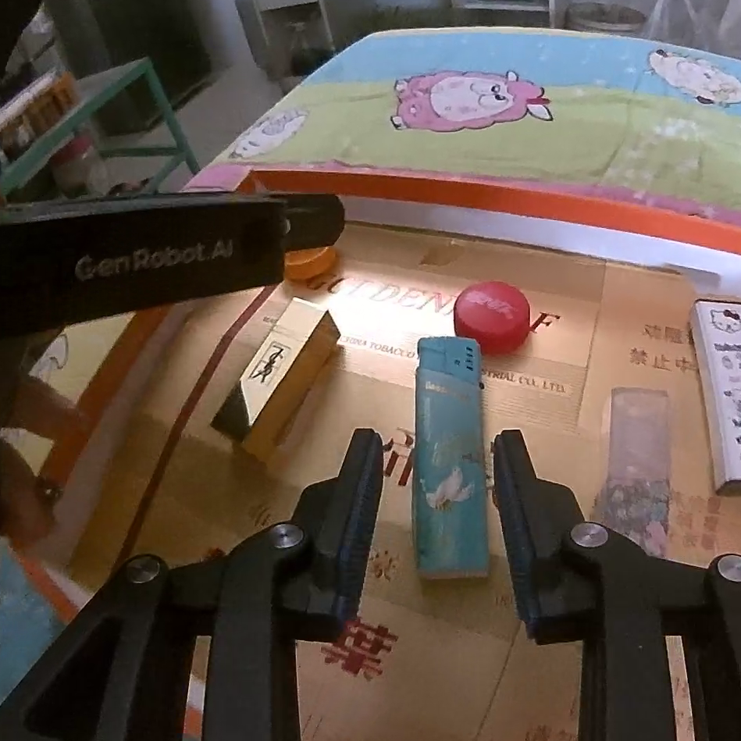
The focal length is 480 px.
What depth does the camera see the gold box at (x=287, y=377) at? 166 mm
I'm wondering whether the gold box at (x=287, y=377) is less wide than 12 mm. nope
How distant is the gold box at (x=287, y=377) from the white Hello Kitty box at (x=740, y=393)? 162 mm
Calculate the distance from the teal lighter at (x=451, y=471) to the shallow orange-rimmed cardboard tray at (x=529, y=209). 117 mm
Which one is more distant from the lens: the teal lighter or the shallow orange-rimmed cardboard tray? the shallow orange-rimmed cardboard tray
